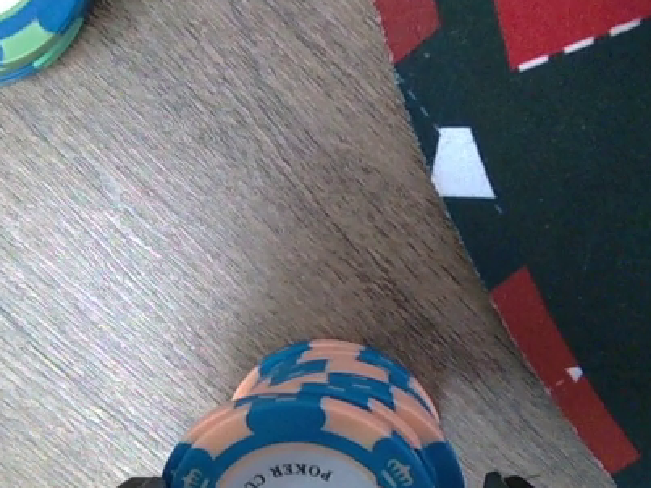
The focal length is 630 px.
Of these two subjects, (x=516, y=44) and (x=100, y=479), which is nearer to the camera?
(x=516, y=44)

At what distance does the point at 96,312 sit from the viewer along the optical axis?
119mm

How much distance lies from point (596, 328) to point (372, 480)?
0.05 m

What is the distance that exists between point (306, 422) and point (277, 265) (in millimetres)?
37

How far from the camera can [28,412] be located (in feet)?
0.41

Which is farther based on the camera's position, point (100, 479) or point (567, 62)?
point (100, 479)

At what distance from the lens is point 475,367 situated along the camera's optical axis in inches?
4.65

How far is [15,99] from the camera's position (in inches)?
4.43

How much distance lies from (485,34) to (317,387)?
63mm

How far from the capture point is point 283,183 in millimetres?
113

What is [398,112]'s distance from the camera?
0.11m

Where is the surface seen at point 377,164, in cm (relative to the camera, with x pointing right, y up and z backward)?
(0.9, 1.4, -11.2)

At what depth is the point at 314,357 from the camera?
10.9 cm

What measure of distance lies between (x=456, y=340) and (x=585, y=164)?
0.125 ft

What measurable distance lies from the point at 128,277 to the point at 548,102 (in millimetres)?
80

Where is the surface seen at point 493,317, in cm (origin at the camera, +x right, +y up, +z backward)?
(3.1, -1.4, -11.6)

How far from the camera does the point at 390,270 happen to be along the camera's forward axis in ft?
0.38

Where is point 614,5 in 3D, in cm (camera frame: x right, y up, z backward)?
(4.6, 3.8, -10.4)

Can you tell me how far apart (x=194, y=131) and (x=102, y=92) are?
0.02 meters

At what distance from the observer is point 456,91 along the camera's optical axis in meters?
0.11
